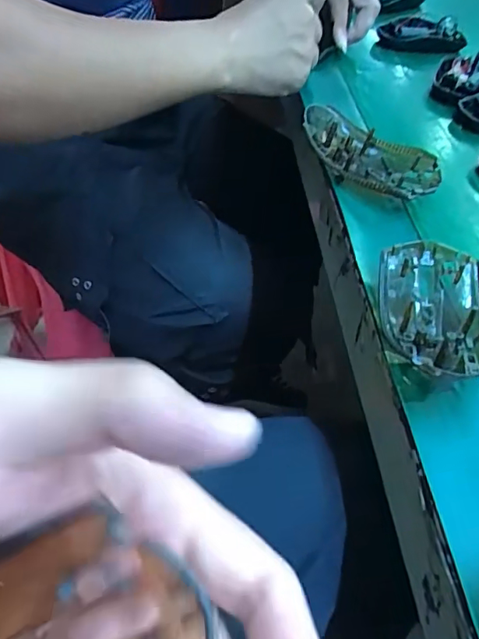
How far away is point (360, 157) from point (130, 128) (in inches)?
13.69

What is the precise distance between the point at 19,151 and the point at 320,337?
763 millimetres

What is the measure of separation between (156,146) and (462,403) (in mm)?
561

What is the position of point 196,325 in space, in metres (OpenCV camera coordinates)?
(-0.045, 0.006, 0.527)

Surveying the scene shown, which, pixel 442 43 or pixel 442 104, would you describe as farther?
pixel 442 43

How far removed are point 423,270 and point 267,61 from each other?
219 mm

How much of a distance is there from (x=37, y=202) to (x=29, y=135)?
0.935 feet

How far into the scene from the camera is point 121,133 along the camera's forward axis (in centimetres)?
61.7

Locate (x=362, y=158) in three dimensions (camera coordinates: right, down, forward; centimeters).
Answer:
(9.8, -12.8, 40.1)

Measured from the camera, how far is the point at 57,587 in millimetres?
118

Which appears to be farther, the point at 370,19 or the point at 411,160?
the point at 370,19

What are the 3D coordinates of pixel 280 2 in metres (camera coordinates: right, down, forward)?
(0.034, -0.270, 0.427)

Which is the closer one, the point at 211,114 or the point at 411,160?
the point at 411,160

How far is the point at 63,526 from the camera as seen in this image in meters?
0.114

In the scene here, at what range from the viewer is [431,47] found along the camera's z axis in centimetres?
56.4

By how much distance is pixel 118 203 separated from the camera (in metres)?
0.611

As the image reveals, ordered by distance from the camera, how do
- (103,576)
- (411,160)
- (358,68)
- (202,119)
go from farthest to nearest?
(202,119)
(358,68)
(411,160)
(103,576)

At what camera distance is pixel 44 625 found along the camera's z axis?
0.392 feet

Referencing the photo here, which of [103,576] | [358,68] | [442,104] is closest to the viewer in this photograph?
[103,576]

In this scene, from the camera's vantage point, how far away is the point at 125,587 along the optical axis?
117mm

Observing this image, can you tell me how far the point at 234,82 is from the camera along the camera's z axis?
1.350ft

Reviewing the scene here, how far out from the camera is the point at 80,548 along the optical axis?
0.116 meters

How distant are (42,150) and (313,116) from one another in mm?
317
